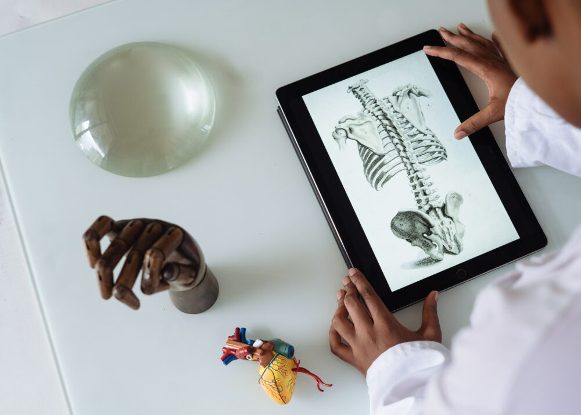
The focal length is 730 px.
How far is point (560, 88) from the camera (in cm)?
58.6
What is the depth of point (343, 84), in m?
0.937
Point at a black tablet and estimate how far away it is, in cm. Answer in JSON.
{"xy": [406, 172], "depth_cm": 92.1}
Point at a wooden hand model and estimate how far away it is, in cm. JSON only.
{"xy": [154, 261], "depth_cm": 71.6}
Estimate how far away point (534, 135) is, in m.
0.907
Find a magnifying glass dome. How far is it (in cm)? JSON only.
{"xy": [142, 108], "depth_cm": 88.4}
